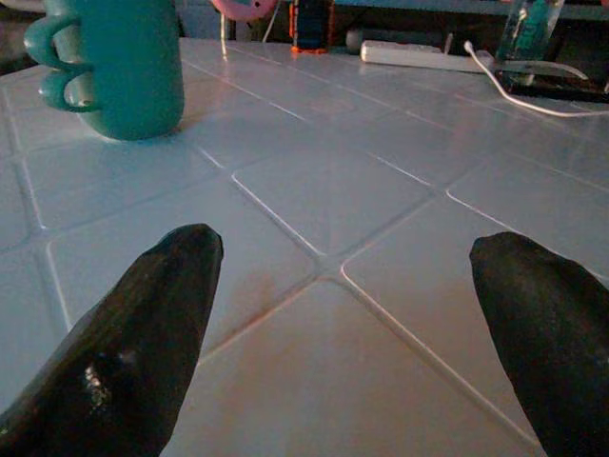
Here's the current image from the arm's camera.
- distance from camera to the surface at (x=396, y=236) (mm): 201
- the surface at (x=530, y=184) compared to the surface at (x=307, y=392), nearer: surface at (x=307, y=392)
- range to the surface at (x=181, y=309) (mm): 73
